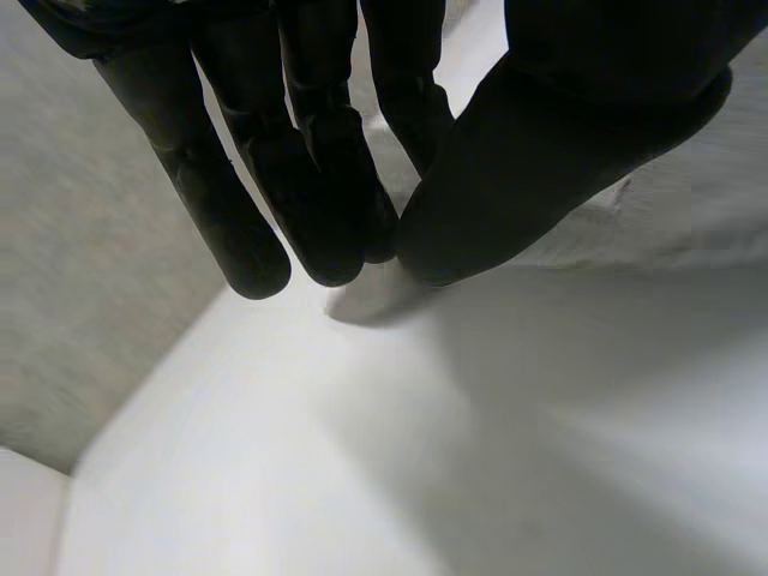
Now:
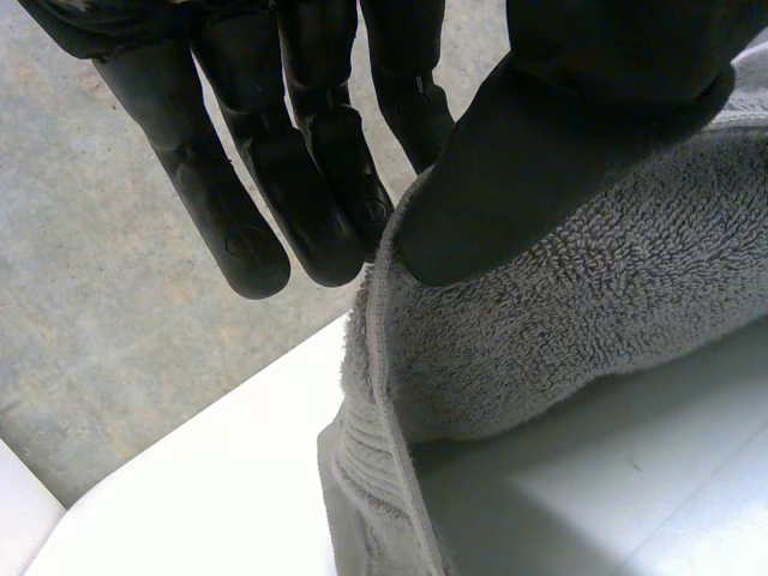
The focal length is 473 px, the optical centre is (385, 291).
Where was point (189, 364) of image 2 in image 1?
[138, 319]
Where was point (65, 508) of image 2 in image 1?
[67, 475]
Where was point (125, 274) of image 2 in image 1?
[42, 251]
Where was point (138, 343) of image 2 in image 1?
[81, 314]
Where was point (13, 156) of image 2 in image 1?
out of view
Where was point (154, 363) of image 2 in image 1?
[103, 327]
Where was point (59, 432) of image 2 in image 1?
[34, 415]
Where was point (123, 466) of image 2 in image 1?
[107, 426]
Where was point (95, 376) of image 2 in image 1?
[49, 355]
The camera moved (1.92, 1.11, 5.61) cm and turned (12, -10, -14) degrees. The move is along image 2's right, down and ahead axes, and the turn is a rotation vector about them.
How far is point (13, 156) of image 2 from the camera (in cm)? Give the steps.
Match in image 1: out of view, so can't triangulate
Depth by eye: about 54.0 cm
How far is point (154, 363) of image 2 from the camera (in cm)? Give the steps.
Match in image 1: (103, 327)
Lens distortion: small
With the camera's turn undone = (103, 327) rotated by (-12, 10, 14) degrees = (188, 365)
Parallax in x = 188 - 154 = 34 px
Pixels from centre = 188 - 385 = -197 px
Depth = (focal length * move right - pixels from centre * move ahead) / parallax = (473 * 1.92 - (-197) * 5.61) / 34 = (908.16 - (-1105.17)) / 34 = 2013.33 / 34 = 59.2 cm
